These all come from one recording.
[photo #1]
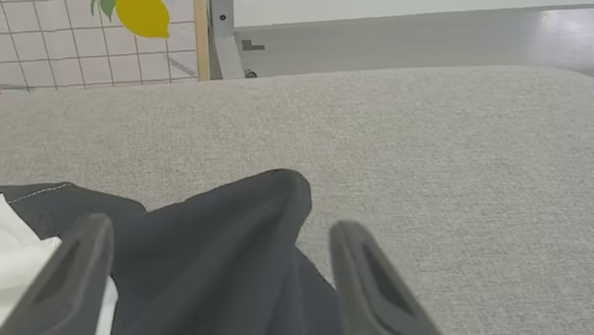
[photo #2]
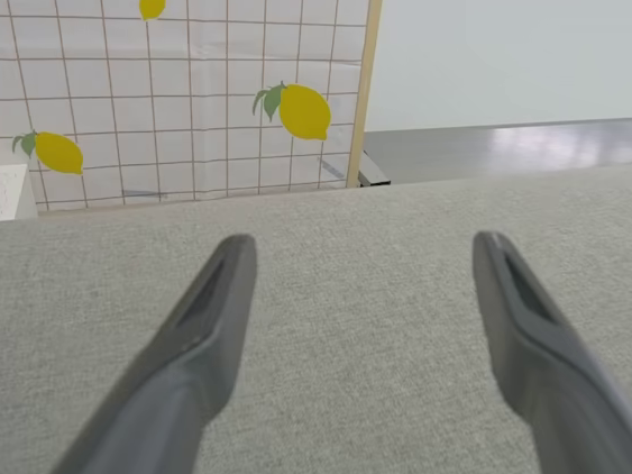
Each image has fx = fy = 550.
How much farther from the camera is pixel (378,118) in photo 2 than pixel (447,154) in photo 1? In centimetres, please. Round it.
68 centimetres.

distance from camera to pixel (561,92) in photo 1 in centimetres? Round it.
42 centimetres.

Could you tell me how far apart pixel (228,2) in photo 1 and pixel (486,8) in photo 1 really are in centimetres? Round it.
48 centimetres.

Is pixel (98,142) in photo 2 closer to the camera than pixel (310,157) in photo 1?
No.

